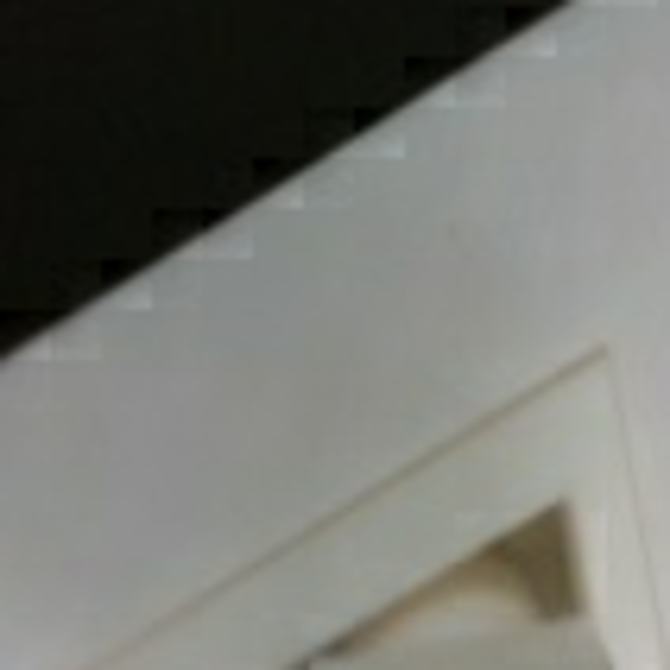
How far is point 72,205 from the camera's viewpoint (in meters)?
0.136

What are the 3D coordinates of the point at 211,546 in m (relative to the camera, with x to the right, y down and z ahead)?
(-0.013, 0.013, 0.107)

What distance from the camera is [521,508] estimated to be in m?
0.104

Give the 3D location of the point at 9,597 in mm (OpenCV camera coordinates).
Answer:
(-35, 16, 109)

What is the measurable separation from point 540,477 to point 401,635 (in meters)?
0.019

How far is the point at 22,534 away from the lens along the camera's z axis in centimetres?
10.9

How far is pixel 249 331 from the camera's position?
4.16 inches

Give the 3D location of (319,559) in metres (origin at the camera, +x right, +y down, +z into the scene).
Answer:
(-0.002, 0.014, 0.106)

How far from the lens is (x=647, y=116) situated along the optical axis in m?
0.101

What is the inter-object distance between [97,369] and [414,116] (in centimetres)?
3.6

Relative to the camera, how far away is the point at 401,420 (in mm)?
105

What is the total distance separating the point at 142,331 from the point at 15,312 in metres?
0.038

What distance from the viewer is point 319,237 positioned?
0.343 feet

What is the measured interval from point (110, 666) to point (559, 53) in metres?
0.060

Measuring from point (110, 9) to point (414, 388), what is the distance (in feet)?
0.177

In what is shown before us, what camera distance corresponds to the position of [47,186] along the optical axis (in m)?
0.136

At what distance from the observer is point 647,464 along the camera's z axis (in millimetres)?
103
